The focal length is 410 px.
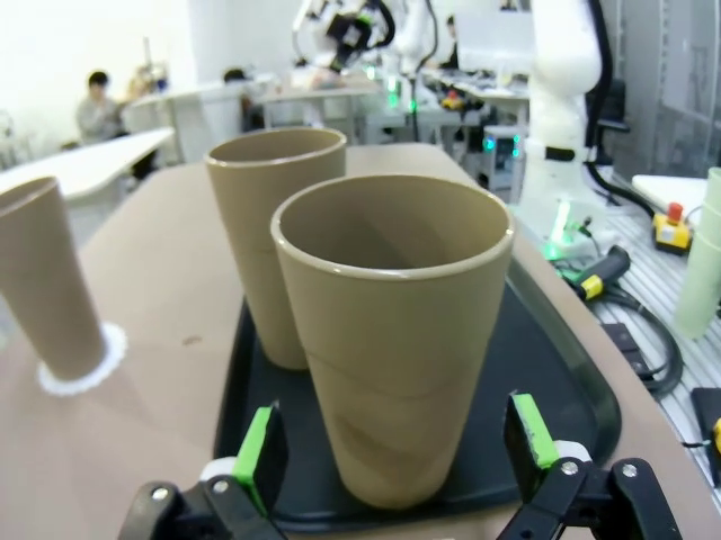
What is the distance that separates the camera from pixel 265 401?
10.66 inches

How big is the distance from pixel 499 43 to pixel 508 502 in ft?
7.57

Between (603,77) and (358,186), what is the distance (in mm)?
615

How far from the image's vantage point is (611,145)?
10.637 feet

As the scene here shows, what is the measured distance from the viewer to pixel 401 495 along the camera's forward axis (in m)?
0.19

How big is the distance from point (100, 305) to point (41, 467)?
0.20 m

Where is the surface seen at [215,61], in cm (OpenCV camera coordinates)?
(-146.5, -215.7, 355.7)

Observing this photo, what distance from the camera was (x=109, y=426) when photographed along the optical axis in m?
0.25

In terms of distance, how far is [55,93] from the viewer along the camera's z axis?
336.8 cm

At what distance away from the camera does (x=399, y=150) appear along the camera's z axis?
78.0 centimetres

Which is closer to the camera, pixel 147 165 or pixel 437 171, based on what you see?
pixel 437 171

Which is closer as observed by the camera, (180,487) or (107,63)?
(180,487)

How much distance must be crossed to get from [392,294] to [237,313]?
0.28 meters

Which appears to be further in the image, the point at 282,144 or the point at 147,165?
the point at 147,165

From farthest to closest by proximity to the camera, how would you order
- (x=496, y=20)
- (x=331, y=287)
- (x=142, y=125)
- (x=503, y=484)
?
(x=142, y=125) → (x=496, y=20) → (x=503, y=484) → (x=331, y=287)

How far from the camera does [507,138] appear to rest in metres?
2.75

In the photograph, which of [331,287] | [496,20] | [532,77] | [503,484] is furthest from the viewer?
[496,20]

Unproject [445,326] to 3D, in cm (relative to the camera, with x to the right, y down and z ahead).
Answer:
(2.5, 1.5, 11.7)

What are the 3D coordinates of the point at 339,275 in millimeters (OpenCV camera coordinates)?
(-6, 0, 110)

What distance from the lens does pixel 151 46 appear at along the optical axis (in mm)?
3136

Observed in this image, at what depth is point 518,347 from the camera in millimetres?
303

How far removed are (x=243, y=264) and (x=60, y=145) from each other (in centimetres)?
513.8

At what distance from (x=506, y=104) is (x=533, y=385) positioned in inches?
78.41
